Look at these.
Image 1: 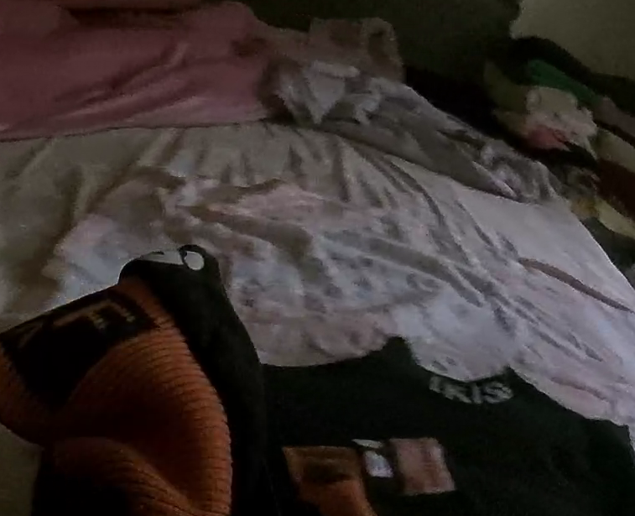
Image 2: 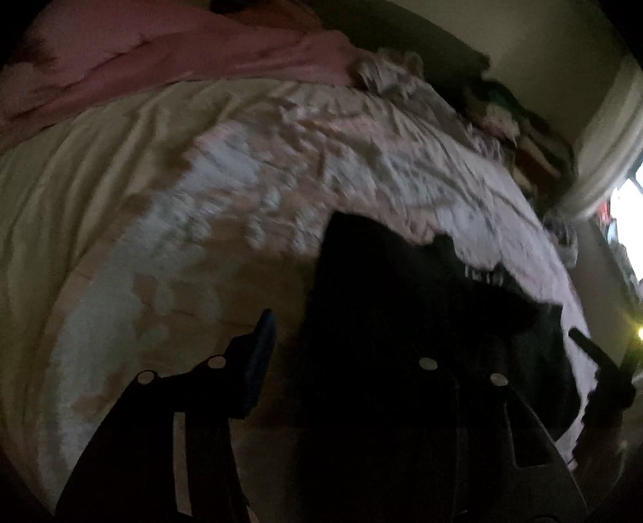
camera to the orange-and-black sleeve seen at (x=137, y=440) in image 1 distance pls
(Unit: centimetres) 8.8 cm
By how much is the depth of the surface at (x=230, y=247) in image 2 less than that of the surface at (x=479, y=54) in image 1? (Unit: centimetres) 181.3 cm
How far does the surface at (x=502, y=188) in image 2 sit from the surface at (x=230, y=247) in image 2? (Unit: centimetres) 82.9 cm
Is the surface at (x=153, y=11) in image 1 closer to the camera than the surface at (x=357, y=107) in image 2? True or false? false
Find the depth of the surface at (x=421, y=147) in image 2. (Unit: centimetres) 48.1 cm
